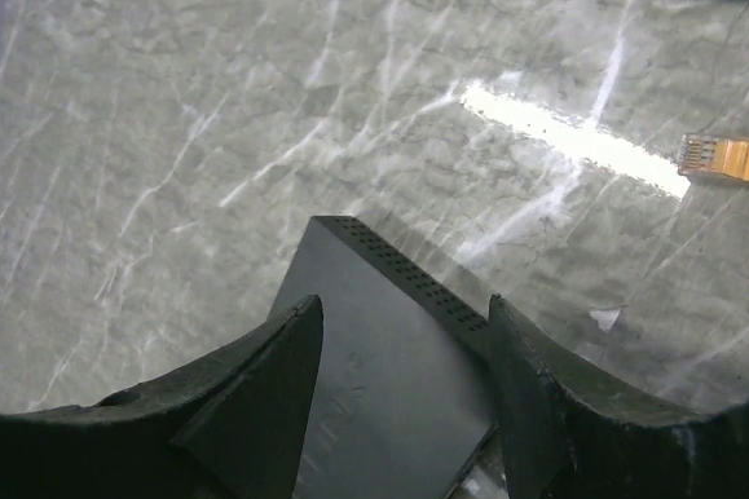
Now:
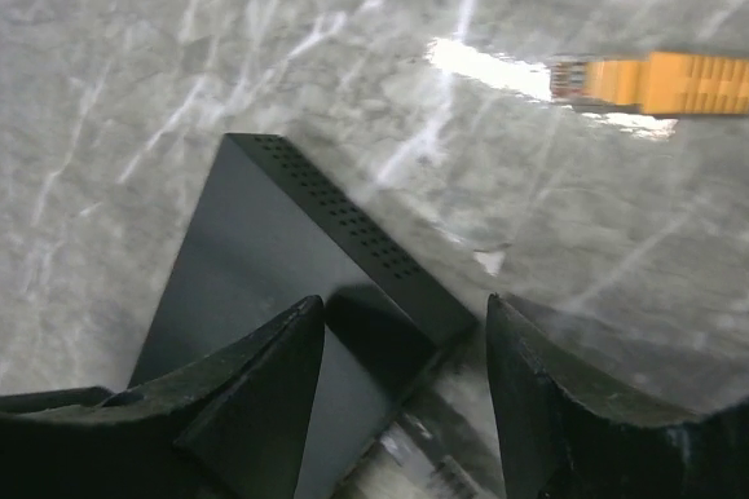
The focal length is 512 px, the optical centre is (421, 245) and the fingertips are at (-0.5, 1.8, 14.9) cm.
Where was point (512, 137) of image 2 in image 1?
[639, 209]
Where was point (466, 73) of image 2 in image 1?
[598, 147]
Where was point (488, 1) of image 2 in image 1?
[626, 88]
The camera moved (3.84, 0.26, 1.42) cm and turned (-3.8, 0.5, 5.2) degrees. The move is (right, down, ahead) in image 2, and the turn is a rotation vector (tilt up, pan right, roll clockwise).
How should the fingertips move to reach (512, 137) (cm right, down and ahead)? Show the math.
In image 1: (639, 209)
Lens distortion: small
Without the rotation = (639, 209) rotated by (3.8, -0.5, -5.2) degrees = (630, 155)
Parallax in x = 630 − 512 = 118 px
Pixels from centre = 630 − 421 = 209 px
Depth = (focal length × move right − pixels from centre × move ahead) ÷ parallax = (512 × 3.84 − 209 × 1.42) ÷ 118 = (1966.08 − 296.78) ÷ 118 = 1669.3 ÷ 118 = 14.1 cm
Right of the camera = (x − centre x) × depth ÷ focal length = (512 − 421) × 14.1 ÷ 512 = 2.5 cm
Down from the camera = (y − centre y) × depth ÷ focal length = (137 − 245) × 14.1 ÷ 512 = -3.0 cm
From the fingertips = (right, down, depth) − fingertips = (2.5, -3.0, 14.1) − (-0.5, 1.8, 14.9) = (3.0, -4.8, -0.8) cm
Between the fingers? no
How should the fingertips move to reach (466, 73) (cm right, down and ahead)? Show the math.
In image 1: (598, 147)
Lens distortion: small
Without the rotation = (598, 147) rotated by (3.8, -0.5, -5.2) degrees = (585, 96)
Parallax in x = 585 − 466 = 119 px
Pixels from centre = 585 − 421 = 164 px
Depth = (focal length × move right − pixels from centre × move ahead) ÷ parallax = (512 × 3.84 − 164 × 1.42) ÷ 119 = (1966.08 − 232.88) ÷ 119 = 1733.2 ÷ 119 = 14.6 cm
Right of the camera = (x − centre x) × depth ÷ focal length = (466 − 421) × 14.6 ÷ 512 = 1.3 cm
Down from the camera = (y − centre y) × depth ÷ focal length = (73 − 245) × 14.6 ÷ 512 = -4.9 cm
From the fingertips = (right, down, depth) − fingertips = (1.3, -4.9, 14.6) − (-0.5, 1.8, 14.9) = (1.8, -6.7, -0.3) cm
Between the fingers? no
